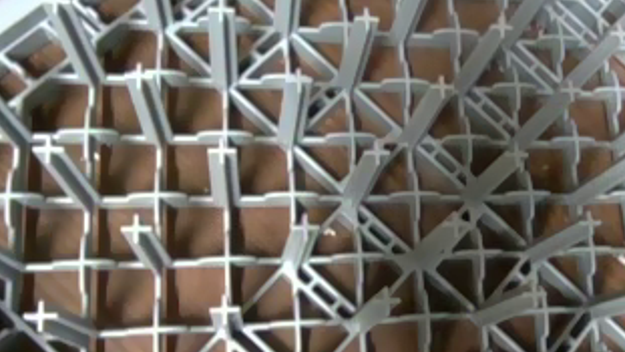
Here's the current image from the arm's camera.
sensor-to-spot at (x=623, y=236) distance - 421 mm.
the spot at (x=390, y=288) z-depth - 390 mm.
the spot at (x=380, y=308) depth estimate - 380 mm.
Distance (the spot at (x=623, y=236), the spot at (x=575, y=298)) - 60 mm.
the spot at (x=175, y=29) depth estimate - 437 mm.
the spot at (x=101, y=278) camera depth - 389 mm.
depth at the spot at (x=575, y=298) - 402 mm.
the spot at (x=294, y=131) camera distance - 411 mm.
